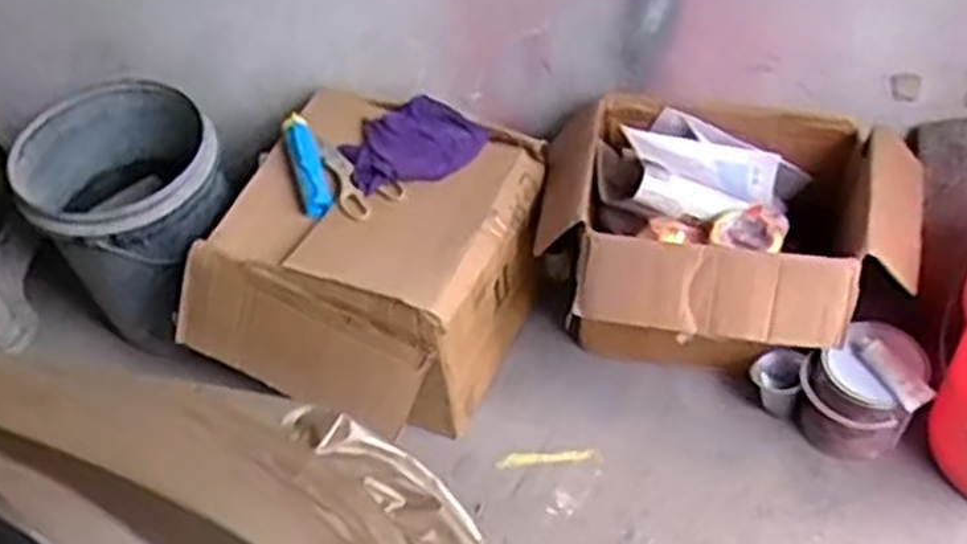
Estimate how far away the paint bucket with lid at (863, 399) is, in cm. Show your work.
Edge pixels: (801, 391), (934, 391)
Actual size ≈ 20.2 cm
Size in the image = 934 − 801 = 133 px
Focal length ≈ 990 px
Distance from the camera = focal length × actual size / size in the image = 990 × 20.2 / 133 = 150.4 cm
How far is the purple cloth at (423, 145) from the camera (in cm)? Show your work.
Edge pixels: (356, 187), (485, 126)
Actual size ≈ 22.3 cm
Size in the image = √((485 − 356)² + (187 − 126)²) = 143 px
Distance from the camera = focal length × actual size / size in the image = 990 × 22.3 / 143 = 154.4 cm
